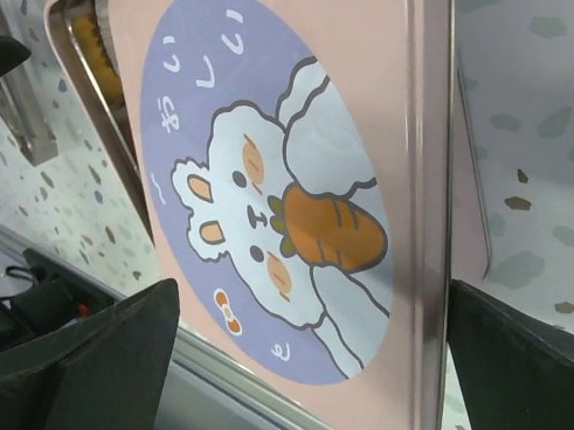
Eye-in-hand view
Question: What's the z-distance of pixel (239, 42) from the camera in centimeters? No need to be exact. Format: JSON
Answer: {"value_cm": 15}

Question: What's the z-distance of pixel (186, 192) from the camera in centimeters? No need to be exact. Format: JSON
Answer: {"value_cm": 21}

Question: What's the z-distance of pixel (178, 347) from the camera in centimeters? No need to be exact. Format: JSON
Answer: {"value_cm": 49}

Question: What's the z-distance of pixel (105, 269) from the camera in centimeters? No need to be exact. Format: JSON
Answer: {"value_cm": 51}

